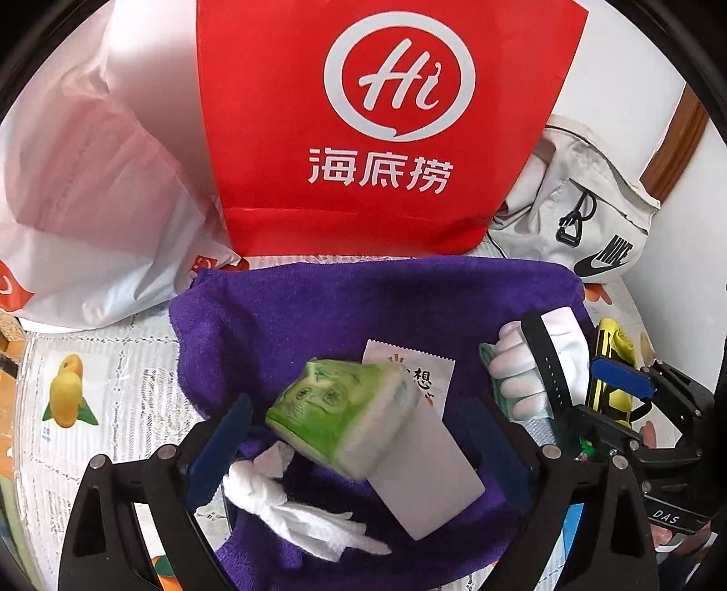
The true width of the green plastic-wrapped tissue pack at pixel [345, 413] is 5.3 cm.
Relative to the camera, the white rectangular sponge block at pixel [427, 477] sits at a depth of 12.5 cm.
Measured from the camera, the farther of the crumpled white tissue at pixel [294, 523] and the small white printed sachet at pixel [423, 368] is the small white printed sachet.
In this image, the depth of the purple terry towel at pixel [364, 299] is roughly 20.1 cm.
